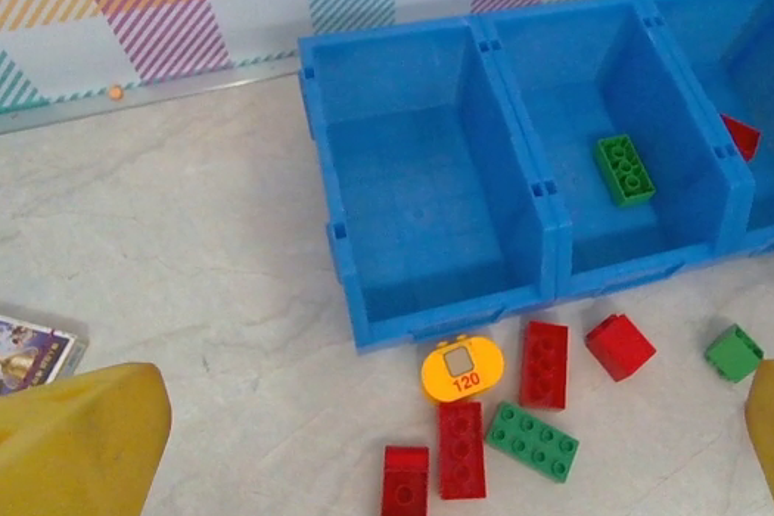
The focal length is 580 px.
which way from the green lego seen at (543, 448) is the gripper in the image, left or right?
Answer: Left.
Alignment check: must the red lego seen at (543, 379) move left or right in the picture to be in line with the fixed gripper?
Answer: Left.
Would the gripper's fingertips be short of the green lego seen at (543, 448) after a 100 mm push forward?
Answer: Yes.
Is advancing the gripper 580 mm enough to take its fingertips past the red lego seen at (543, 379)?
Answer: Yes.
